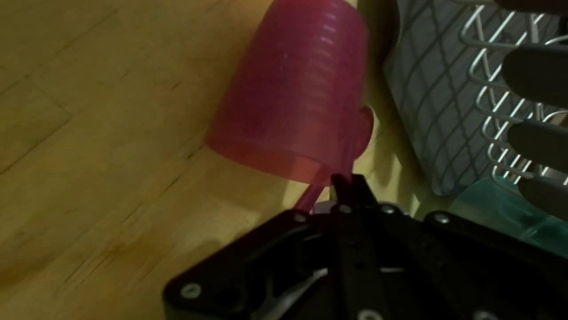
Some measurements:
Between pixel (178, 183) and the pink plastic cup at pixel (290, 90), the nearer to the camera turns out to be the pink plastic cup at pixel (290, 90).
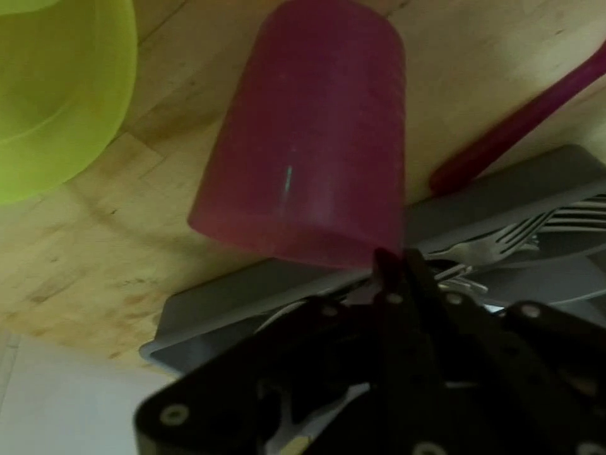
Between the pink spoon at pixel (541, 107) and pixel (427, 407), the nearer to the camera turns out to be pixel (427, 407).
